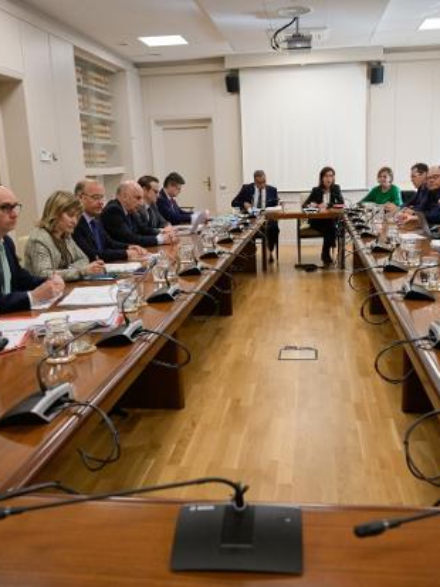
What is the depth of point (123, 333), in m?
1.887
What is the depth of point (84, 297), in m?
2.553
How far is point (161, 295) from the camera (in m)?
2.508
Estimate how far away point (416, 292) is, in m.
2.383
